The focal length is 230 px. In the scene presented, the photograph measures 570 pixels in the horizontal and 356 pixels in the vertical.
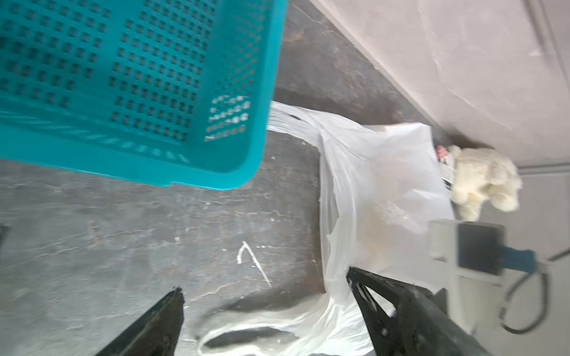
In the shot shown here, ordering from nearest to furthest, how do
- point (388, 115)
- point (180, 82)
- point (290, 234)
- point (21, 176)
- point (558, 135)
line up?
point (21, 176) → point (180, 82) → point (290, 234) → point (388, 115) → point (558, 135)

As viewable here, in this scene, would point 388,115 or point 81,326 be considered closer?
point 81,326

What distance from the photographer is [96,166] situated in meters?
0.137

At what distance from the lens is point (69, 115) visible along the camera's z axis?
0.207 meters

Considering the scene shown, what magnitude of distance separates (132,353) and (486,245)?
8.29 inches

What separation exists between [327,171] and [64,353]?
0.336 meters

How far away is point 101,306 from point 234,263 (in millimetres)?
125

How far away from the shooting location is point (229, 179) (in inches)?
6.93

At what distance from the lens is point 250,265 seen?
0.292m

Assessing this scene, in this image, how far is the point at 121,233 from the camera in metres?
0.226

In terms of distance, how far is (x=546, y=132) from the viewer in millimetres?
546

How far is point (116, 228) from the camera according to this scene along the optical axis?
0.736 ft

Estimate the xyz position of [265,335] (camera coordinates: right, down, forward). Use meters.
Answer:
(-0.024, 0.188, 0.295)

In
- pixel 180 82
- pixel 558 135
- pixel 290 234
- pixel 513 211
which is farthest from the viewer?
pixel 513 211

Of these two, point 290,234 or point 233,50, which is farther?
point 290,234

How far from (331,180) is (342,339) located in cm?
22.4

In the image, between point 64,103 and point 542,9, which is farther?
point 542,9

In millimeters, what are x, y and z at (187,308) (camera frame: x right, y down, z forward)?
(-104, 131, 251)

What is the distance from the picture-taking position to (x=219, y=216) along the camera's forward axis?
276 mm

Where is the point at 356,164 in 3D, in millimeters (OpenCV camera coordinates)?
(122, -22, 391)

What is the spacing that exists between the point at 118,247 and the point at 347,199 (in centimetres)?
30.0

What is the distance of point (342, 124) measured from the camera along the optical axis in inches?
14.71

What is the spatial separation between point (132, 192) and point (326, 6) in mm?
400
